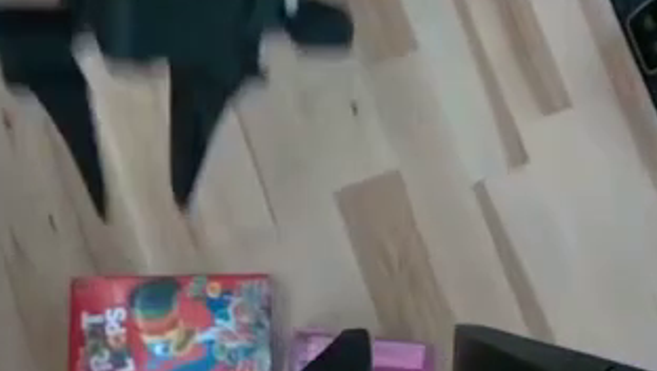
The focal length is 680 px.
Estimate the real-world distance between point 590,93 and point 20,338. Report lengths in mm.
approx 418 millimetres
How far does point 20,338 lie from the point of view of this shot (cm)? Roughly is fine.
Around 44 centimetres.
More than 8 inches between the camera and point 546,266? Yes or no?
yes
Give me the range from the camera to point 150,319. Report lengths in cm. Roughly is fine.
The depth is 42 centimetres.
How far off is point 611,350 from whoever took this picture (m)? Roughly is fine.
I'd say 0.44 metres.
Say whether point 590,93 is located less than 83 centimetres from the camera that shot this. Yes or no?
yes
